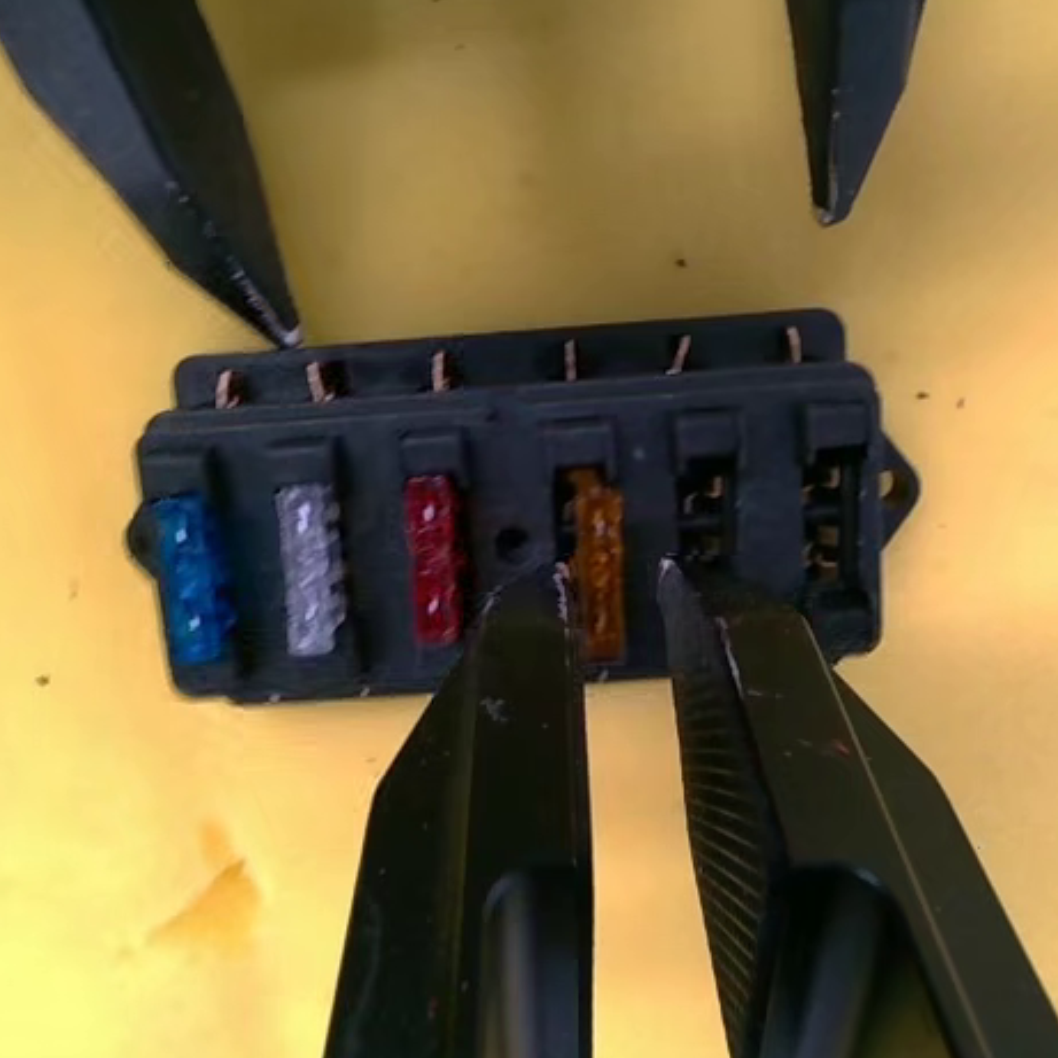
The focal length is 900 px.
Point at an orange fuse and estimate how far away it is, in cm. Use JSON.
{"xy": [593, 556], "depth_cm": 10.8}
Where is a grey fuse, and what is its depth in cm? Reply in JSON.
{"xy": [310, 570], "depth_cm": 10.7}
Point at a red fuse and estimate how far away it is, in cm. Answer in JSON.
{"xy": [434, 556], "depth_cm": 10.7}
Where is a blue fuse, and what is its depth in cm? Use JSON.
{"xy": [189, 579], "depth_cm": 10.7}
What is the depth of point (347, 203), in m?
0.127
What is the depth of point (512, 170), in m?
0.127
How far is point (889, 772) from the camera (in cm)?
6.5
